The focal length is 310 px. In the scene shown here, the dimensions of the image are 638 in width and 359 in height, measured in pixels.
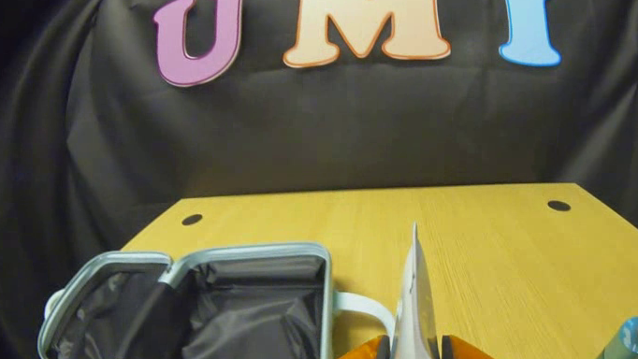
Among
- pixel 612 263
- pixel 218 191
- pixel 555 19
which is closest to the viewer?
pixel 612 263

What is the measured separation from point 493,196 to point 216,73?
733 millimetres

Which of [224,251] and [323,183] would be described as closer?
[224,251]

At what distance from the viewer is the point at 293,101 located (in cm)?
66.6

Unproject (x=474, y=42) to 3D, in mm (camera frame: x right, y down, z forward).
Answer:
(306, -360, 534)

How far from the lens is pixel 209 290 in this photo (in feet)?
1.326

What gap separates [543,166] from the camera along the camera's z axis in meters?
0.614

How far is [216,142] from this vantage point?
75.5 cm

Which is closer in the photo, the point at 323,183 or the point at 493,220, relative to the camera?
the point at 493,220

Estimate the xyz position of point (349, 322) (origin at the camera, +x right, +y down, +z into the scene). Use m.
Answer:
(0.027, 0.197, 0.330)

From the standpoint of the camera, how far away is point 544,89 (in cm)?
53.1

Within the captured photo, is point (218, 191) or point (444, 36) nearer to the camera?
point (444, 36)

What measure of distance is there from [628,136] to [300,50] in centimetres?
94.5

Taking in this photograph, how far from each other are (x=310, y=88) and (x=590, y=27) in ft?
2.414

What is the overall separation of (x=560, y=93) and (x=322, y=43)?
0.576m

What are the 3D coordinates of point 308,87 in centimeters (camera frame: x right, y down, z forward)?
(-3.6, -23.0, 64.4)

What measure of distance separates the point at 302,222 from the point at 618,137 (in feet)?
2.991

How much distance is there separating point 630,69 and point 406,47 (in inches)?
26.47

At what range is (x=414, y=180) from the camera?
2.309ft

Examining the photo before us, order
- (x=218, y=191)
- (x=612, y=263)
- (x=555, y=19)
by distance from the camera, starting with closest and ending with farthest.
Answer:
(x=612, y=263), (x=555, y=19), (x=218, y=191)

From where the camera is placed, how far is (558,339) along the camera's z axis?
0.210m

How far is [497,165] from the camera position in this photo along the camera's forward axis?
63.8 centimetres

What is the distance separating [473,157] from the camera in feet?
2.102
